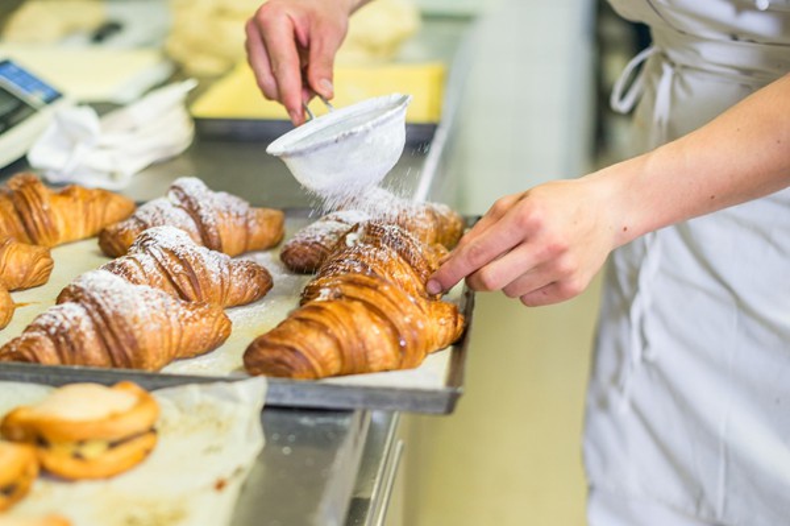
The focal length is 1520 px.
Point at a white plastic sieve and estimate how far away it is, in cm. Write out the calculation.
Position in the image: (346, 145)
Opposite edges: (290, 169), (404, 121)
Apparent span = √((404 - 290)² + (169 - 121)²) = 124 px
Real span ≈ 10.3 cm
Depth = focal length × real span / apparent span = 1520 × 10.3 / 124 = 126.3 cm
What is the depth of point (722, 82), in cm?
139.4
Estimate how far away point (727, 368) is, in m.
1.43
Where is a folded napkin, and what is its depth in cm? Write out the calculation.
Position in the image: (115, 139)
Opposite edges: (30, 165), (188, 115)
Apparent span = √((188 - 30)² + (165 - 115)²) = 166 px
Real span ≈ 18.1 cm
Depth = focal length × real span / apparent span = 1520 × 18.1 / 166 = 165.7 cm
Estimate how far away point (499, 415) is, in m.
2.39
